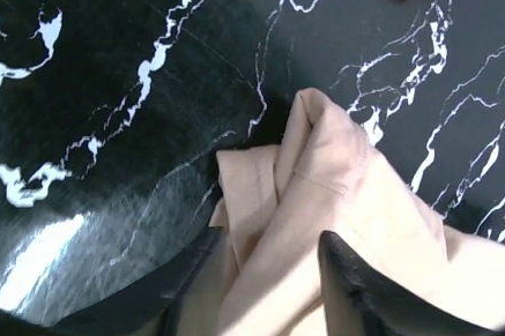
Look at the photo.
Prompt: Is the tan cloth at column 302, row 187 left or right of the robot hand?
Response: Confirmed: right.

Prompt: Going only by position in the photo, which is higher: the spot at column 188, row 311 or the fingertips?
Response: The fingertips are higher in the photo.

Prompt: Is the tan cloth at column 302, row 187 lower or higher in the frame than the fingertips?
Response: The tan cloth at column 302, row 187 is higher in the frame.

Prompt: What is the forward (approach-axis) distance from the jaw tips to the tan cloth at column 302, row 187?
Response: Close to 4.3 cm.

